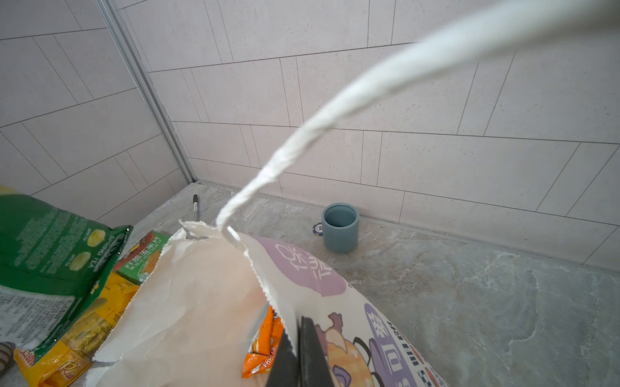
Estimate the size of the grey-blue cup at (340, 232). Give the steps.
Physical size: about 9.8 cm
Endpoints: (340, 203), (340, 252)
Apparent size = 252 - 203 = 49 px
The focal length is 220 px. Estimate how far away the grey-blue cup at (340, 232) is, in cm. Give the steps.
Distance from the camera = focal length * physical size / apparent size = 220 * 9.8 / 49 = 44.0 cm
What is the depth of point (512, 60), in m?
0.30
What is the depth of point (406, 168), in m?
0.45
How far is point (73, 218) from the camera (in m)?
0.20
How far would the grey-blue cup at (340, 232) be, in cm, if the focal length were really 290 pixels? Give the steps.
Distance from the camera = focal length * physical size / apparent size = 290 * 9.8 / 49 = 58.0 cm
